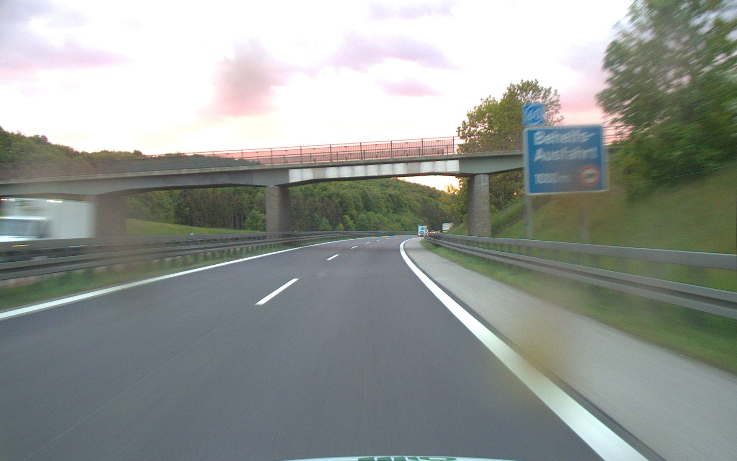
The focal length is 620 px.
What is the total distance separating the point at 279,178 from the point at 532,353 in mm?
40104

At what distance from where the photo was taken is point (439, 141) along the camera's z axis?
44.7m

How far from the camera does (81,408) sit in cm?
532

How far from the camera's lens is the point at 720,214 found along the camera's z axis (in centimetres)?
1734

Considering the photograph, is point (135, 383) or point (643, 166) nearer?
point (135, 383)

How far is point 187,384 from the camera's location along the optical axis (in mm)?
6037

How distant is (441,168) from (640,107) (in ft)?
70.9

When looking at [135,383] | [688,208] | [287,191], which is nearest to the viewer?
[135,383]

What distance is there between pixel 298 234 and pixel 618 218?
3418 centimetres

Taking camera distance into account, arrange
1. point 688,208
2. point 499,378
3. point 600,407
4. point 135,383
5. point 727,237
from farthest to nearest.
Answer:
point 688,208 → point 727,237 → point 499,378 → point 135,383 → point 600,407

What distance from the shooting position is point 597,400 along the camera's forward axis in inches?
224

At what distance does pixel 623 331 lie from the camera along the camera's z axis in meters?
9.46

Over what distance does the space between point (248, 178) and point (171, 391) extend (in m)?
41.9

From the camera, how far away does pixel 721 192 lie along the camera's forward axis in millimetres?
18783

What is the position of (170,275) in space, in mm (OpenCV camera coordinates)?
(-6351, 1439, 19280)

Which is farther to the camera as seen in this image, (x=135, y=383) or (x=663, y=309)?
(x=663, y=309)

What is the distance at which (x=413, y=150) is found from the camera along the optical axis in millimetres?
45026

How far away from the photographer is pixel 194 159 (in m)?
47.1

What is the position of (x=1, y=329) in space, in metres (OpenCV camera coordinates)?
(-5.51, 1.45, 9.16)

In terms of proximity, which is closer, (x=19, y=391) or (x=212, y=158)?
(x=19, y=391)

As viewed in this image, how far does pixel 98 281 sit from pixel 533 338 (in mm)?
11761

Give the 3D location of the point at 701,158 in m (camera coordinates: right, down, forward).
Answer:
(11.95, -2.38, 22.68)

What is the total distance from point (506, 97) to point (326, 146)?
1033 inches
